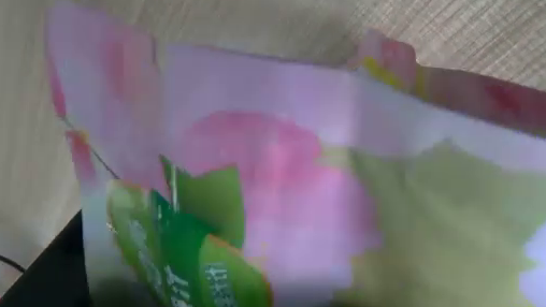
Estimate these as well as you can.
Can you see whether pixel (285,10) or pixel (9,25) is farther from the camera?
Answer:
pixel (9,25)
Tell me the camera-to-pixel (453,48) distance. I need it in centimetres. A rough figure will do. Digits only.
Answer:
15
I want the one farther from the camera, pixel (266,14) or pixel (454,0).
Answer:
pixel (266,14)
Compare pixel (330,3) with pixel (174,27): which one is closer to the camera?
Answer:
pixel (330,3)
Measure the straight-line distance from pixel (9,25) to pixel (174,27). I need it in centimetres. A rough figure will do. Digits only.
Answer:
15
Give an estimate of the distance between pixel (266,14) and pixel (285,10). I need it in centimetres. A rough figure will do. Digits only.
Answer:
1
